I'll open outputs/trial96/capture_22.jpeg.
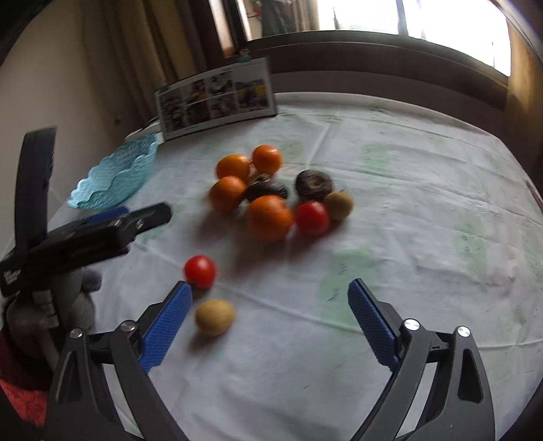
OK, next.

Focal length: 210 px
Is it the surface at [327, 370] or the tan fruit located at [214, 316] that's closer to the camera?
The surface at [327, 370].
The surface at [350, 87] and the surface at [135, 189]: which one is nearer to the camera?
The surface at [135, 189].
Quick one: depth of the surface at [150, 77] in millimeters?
664 millimetres.
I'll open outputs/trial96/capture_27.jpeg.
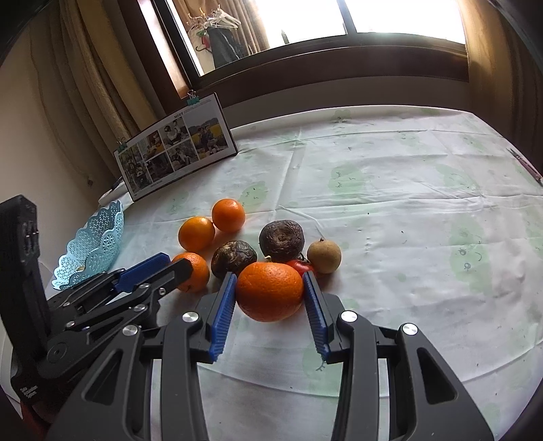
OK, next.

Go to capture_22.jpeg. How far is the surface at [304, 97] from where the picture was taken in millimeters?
426 millimetres.
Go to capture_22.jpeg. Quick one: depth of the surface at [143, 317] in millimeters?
73 millimetres.
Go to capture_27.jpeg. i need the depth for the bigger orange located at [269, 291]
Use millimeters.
101 millimetres.
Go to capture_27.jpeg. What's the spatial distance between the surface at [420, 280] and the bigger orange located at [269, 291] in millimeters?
115 millimetres.
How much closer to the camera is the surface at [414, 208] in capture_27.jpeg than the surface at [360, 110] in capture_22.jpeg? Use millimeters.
193 millimetres.
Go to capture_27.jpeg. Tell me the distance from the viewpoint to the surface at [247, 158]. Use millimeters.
370 millimetres.
